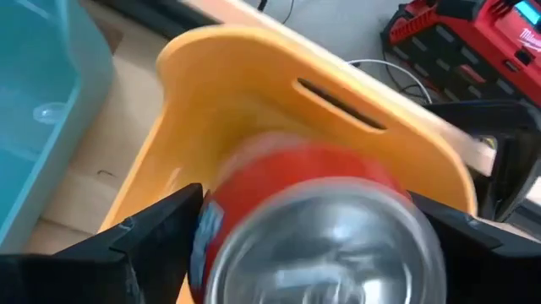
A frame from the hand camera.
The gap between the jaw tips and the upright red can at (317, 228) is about 5.0 cm.
